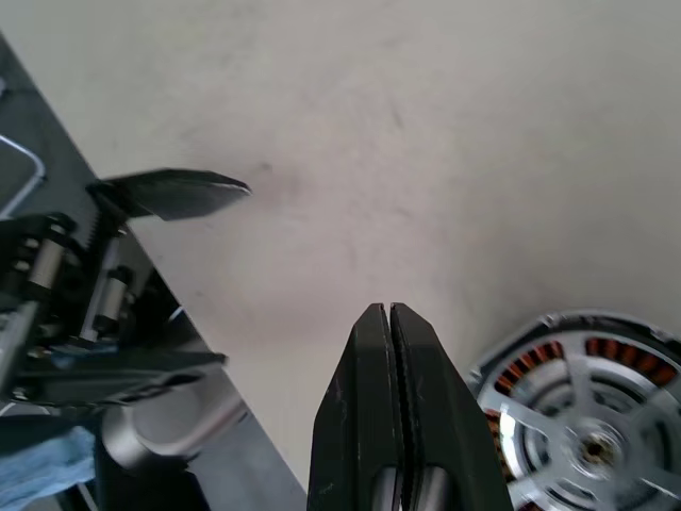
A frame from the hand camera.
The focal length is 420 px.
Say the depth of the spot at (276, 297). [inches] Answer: 8.5
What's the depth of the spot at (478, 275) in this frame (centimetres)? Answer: 18.8
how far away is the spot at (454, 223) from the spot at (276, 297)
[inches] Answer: 3.8
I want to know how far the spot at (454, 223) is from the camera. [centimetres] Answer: 19.4
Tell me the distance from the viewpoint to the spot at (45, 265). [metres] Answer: 0.172
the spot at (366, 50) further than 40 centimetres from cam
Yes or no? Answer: No
